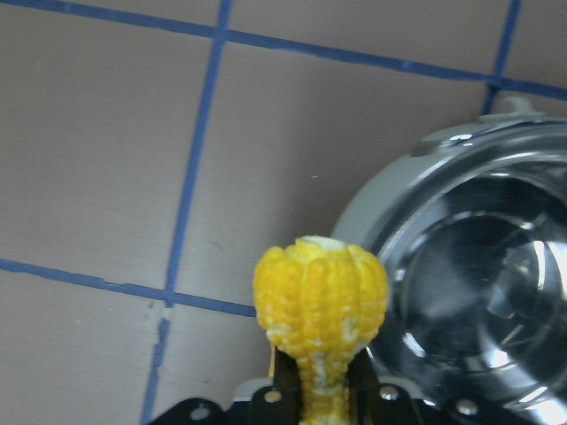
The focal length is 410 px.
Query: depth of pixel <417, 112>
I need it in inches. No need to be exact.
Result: 14 inches
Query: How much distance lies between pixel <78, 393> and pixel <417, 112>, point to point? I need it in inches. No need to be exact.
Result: 16 inches
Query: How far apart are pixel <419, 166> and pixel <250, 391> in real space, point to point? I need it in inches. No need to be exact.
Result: 7 inches
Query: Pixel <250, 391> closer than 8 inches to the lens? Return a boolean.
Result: true
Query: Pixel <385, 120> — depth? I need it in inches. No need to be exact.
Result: 14 inches
